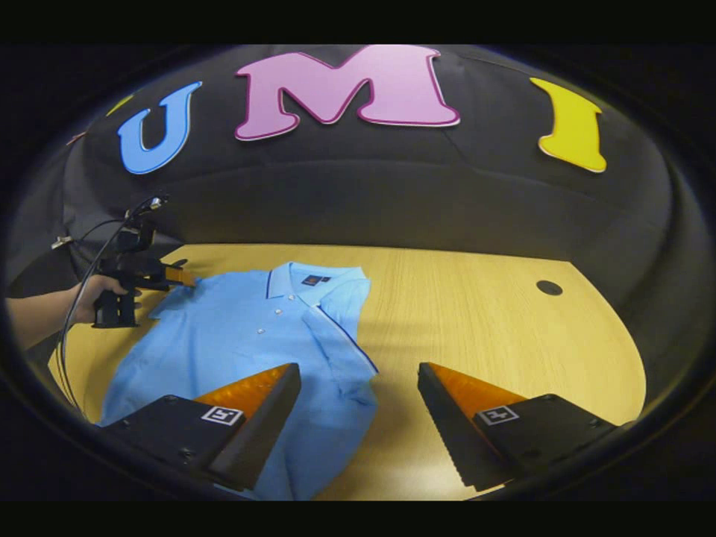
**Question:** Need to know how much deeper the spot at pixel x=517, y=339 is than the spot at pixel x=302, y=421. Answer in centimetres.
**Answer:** approx. 8.4 cm

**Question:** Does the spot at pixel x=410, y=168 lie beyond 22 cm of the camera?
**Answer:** yep

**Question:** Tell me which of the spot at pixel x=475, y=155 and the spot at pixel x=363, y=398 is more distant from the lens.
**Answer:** the spot at pixel x=475, y=155

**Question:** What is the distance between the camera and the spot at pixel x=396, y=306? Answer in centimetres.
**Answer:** approx. 35.1 cm

